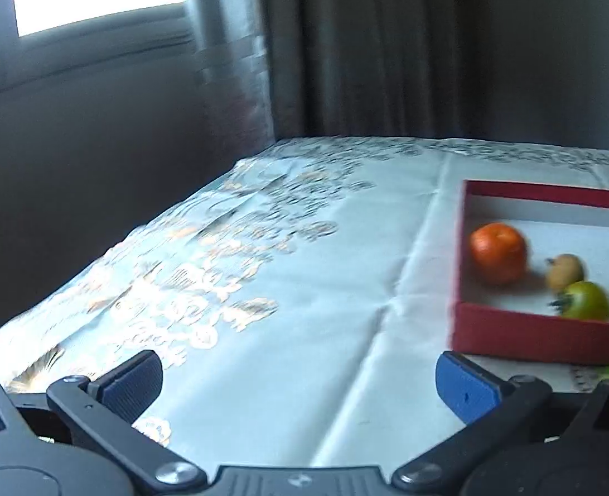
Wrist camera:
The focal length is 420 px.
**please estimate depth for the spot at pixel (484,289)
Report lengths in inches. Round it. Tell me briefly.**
The spot at pixel (484,289) lies at roughly 10 inches from the camera.

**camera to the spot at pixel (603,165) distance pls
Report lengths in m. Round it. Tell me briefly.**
The spot at pixel (603,165) lies at roughly 0.45 meters from the camera.

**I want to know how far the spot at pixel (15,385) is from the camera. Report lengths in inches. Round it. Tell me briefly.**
The distance from the camera to the spot at pixel (15,385) is 8 inches.

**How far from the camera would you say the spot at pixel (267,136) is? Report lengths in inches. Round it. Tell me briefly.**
The camera is separated from the spot at pixel (267,136) by 28 inches.

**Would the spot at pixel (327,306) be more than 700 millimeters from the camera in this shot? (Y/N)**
N

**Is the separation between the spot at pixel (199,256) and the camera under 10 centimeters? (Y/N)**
N

